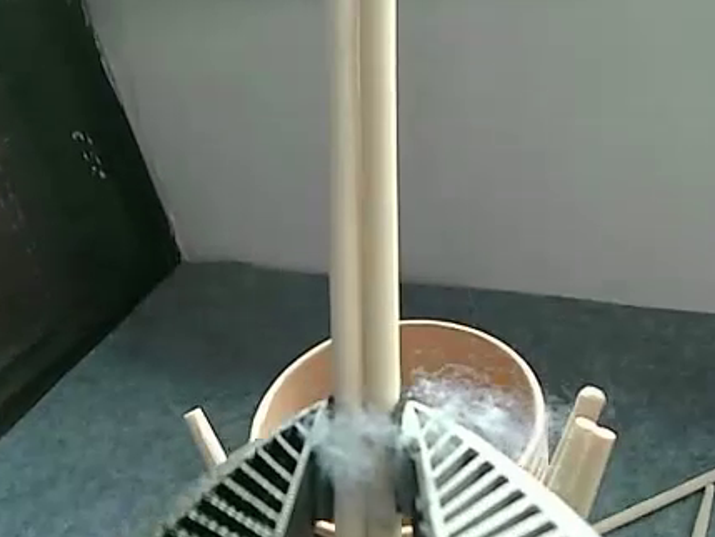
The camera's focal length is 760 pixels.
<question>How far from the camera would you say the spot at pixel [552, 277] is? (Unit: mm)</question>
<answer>about 519 mm</answer>
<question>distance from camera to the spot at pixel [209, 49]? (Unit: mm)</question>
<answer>about 522 mm</answer>
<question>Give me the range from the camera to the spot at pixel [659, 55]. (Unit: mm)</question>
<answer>about 417 mm</answer>
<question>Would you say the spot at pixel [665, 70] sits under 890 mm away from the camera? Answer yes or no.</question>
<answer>yes</answer>
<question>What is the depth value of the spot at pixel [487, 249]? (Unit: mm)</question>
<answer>about 528 mm</answer>
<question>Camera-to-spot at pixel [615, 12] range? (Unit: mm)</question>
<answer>about 412 mm</answer>
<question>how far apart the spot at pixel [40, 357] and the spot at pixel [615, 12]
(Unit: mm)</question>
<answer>about 445 mm</answer>
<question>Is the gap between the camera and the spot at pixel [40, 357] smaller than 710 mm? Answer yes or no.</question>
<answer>yes</answer>
